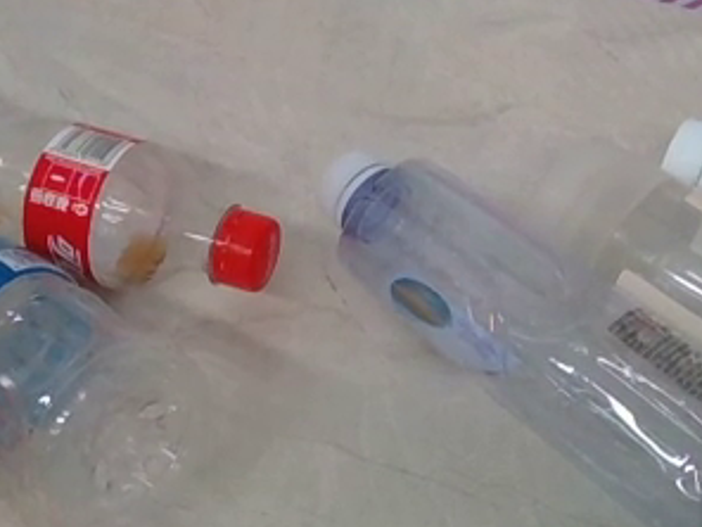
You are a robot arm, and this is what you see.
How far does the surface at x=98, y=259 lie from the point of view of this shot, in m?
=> 0.353
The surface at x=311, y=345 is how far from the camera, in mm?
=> 368
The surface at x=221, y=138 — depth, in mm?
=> 448
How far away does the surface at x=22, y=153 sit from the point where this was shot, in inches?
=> 14.0
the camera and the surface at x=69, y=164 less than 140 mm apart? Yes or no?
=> No.
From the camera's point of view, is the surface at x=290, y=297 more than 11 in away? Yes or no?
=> Yes.
